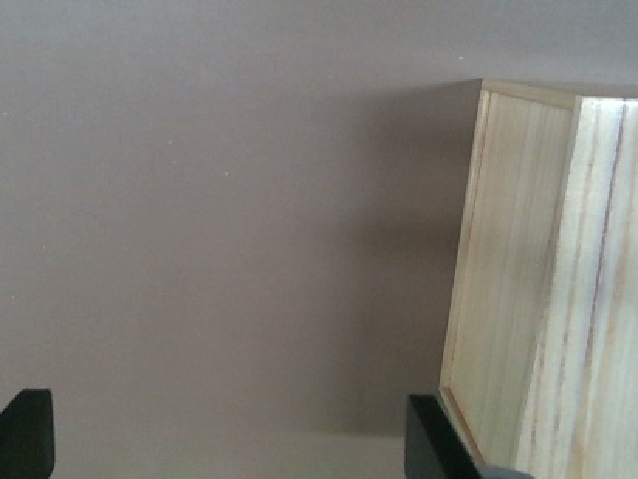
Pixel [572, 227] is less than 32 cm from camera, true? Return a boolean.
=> false
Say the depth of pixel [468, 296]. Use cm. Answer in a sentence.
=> The camera sees pixel [468, 296] at a depth of 62.3 cm.
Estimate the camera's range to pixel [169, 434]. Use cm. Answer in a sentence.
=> Pixel [169, 434] is at a depth of 69.9 cm.
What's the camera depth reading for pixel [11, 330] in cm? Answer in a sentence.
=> Relative to the camera, pixel [11, 330] sits at a depth of 65.0 cm.
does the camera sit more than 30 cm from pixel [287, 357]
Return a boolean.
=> true
